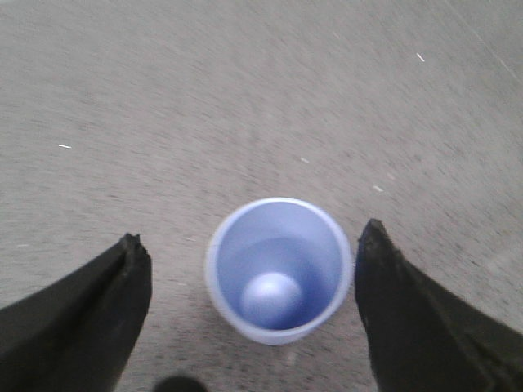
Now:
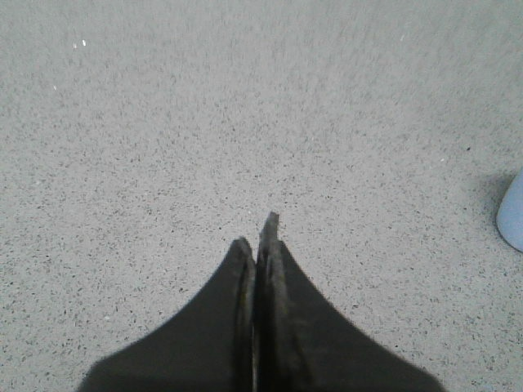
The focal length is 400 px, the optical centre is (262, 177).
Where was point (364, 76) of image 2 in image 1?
[302, 91]
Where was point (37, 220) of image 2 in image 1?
out of view
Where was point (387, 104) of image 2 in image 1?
[331, 124]
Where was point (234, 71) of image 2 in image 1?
[157, 108]
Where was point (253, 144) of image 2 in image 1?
[187, 199]
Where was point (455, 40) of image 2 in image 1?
[396, 30]
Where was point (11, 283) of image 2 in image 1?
out of view
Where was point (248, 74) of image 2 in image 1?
[172, 110]
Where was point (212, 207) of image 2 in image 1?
hidden
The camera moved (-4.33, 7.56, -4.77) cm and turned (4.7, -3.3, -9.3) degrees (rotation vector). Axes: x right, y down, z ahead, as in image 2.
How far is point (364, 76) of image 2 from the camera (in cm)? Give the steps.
Match in image 1: (302, 91)
Lens distortion: small
Corrected for the turn = (302, 91) rotated by (-4.7, 3.3, 9.3) degrees = (335, 133)
Shift in y = 133 - 76 = 57 px
Pixels from centre = 133 - 177 = -44 px
Depth = (focal length * move down - pixels from centre * move ahead) / shift = (400 * 7.56 - (-44) * (-4.77)) / 57 = (3024 - 209.88) / 57 = 2814.12 / 57 = 49.4 cm
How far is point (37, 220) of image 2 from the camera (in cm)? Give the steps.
Match in image 1: out of view, so can't triangulate
Depth: about 35.2 cm
